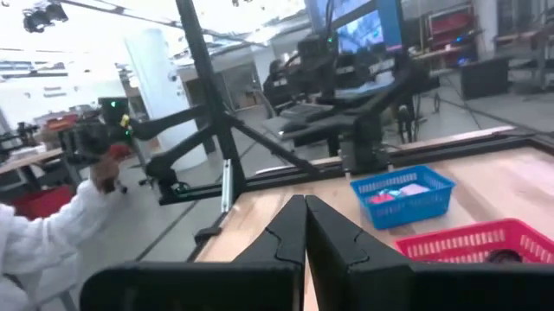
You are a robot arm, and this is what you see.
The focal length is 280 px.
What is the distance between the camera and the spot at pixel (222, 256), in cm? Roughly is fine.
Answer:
53
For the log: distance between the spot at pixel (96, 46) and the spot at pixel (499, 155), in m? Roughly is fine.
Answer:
4.52
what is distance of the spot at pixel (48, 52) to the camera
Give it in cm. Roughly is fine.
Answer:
354
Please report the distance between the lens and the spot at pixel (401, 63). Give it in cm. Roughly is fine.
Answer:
76
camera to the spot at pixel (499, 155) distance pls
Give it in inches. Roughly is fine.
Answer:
25
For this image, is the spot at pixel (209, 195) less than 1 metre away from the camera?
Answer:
yes
